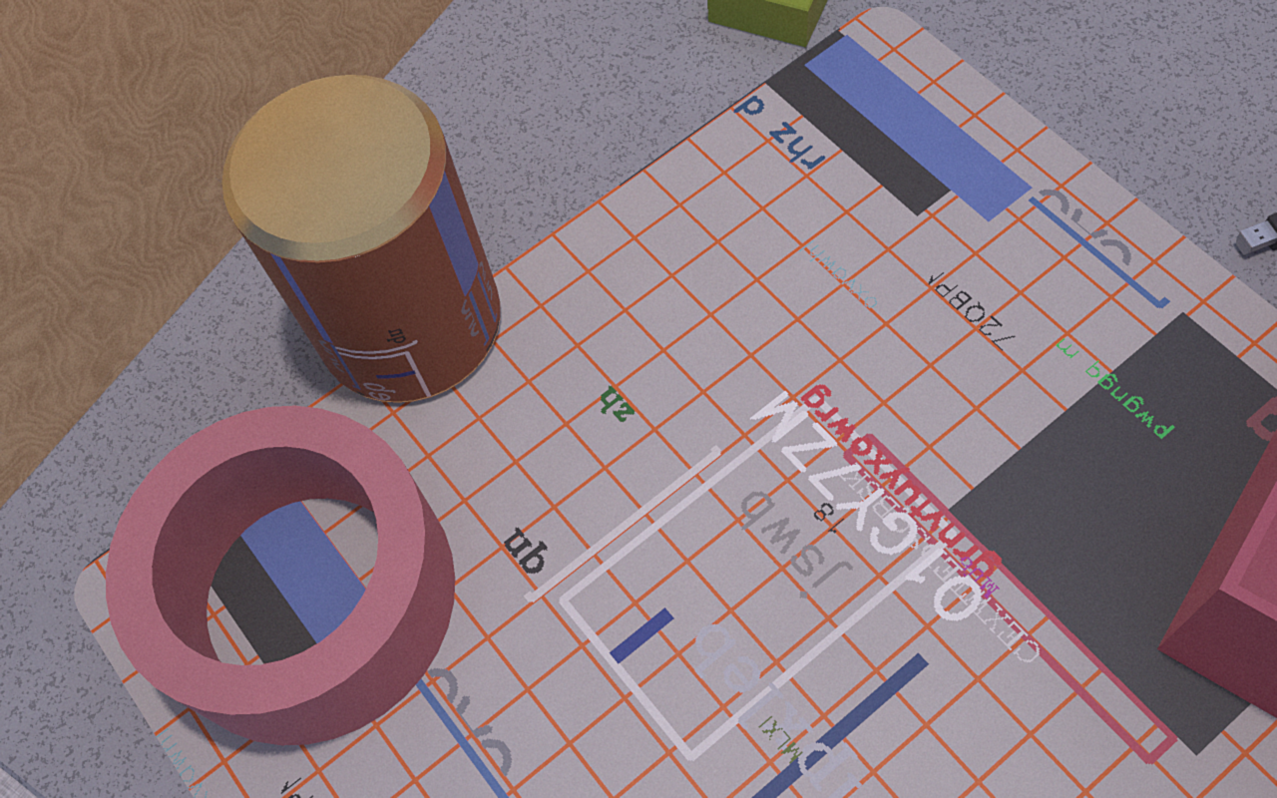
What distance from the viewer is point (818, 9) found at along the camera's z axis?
1.850 feet

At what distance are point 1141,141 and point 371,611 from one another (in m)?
0.36

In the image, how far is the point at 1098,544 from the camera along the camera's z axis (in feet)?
1.50

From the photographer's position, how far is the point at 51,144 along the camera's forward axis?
2.215 feet

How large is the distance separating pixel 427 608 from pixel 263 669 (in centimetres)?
5.6

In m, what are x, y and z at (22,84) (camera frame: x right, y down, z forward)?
(-0.304, -0.155, 0.642)

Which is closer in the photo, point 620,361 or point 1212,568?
point 1212,568

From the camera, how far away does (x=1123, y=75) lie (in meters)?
0.55

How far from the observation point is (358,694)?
424mm

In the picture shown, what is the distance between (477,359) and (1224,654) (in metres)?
0.28

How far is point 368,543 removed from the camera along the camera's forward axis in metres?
0.48

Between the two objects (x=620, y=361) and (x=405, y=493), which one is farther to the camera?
(x=620, y=361)

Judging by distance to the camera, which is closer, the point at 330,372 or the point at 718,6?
the point at 330,372

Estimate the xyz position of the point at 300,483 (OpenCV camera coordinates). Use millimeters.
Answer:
(-123, 31, 475)

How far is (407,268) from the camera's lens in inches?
16.80

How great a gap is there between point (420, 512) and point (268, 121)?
0.455ft

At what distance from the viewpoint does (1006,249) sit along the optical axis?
51.2 cm
